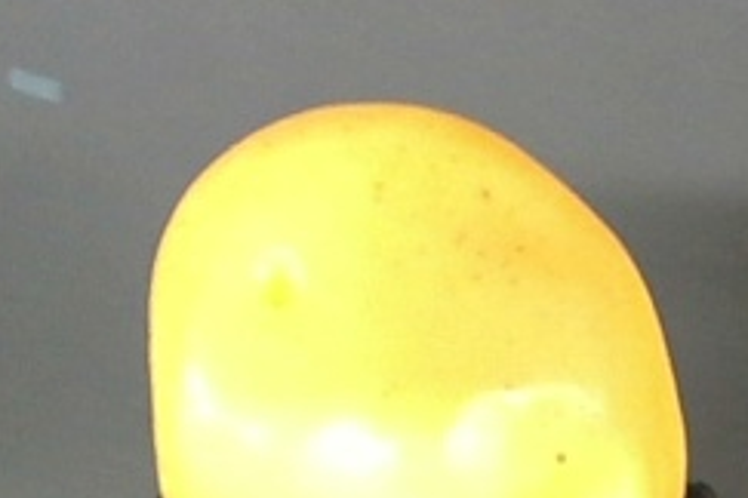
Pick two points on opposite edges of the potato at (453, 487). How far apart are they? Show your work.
Actual size ≈ 5.8 cm
Edge pixels: (158, 487), (684, 487)
Size in pixels = 684 - 158 = 526 px
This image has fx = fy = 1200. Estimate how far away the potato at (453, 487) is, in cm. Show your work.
Depth = focal length × actual size / size in pixels = 1200 × 5.8 / 526 = 13.2 cm
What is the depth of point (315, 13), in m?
0.338
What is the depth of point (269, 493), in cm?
12.1
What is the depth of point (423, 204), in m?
0.133
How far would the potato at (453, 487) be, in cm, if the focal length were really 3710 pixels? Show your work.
Depth = focal length × actual size / size in pixels = 3710 × 5.8 / 526 = 40.9 cm
